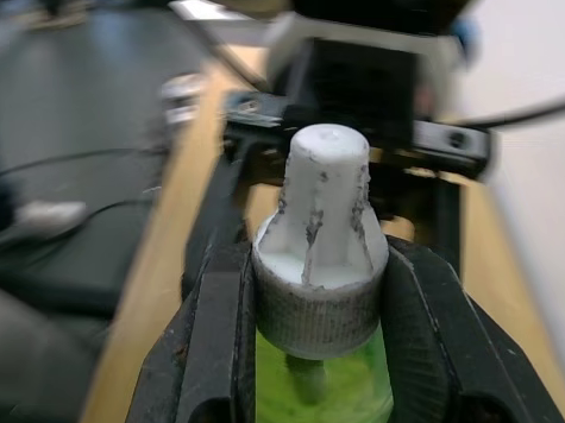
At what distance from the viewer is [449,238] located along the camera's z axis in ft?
0.41

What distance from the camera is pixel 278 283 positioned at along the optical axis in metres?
0.08

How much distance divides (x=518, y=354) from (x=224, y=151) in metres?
0.10

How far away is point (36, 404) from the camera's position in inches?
14.69

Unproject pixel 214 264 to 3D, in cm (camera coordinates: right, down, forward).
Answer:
(-1.2, 0.9, 8.3)

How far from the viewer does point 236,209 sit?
0.437 feet

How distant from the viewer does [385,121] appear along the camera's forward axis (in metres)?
0.13

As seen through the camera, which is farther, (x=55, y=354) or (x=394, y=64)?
(x=55, y=354)

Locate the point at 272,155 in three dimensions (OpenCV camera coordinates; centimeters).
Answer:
(-0.3, -1.7, 14.0)

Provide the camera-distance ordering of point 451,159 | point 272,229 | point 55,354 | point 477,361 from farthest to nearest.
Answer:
point 55,354
point 451,159
point 272,229
point 477,361

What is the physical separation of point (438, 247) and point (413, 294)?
0.06m

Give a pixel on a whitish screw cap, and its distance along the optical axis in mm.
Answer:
(321,229), 82 mm

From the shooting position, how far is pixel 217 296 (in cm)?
7.4

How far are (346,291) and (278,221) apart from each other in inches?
0.73

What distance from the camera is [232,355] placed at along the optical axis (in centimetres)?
6.4

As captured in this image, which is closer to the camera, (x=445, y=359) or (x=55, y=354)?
(x=445, y=359)

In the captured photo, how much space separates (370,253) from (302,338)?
2.1 cm

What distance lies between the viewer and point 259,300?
0.291 feet
